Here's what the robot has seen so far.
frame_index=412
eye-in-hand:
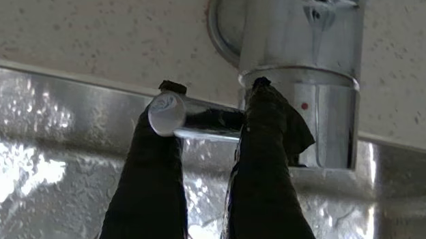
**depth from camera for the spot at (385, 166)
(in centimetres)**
31.6 centimetres

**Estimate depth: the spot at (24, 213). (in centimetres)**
37.7 centimetres

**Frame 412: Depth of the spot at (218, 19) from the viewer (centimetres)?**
22.4 centimetres

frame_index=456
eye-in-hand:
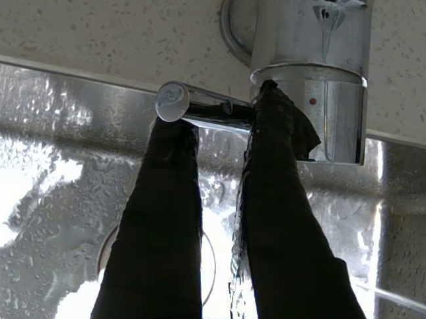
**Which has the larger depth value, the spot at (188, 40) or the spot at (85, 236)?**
the spot at (85, 236)

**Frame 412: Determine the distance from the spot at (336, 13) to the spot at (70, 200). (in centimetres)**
30.8 centimetres

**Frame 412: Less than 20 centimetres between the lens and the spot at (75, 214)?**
no

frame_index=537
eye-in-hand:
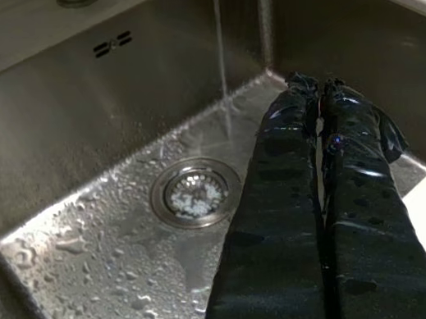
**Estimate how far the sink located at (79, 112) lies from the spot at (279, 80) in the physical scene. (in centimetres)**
31.2 centimetres

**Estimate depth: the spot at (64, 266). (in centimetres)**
63.0 centimetres

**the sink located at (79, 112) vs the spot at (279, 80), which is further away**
the spot at (279, 80)

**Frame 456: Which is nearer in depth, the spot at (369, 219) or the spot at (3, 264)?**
the spot at (3, 264)

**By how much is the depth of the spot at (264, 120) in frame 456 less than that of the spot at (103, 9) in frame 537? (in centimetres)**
50.1 centimetres

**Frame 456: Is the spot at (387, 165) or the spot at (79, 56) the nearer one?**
the spot at (79, 56)

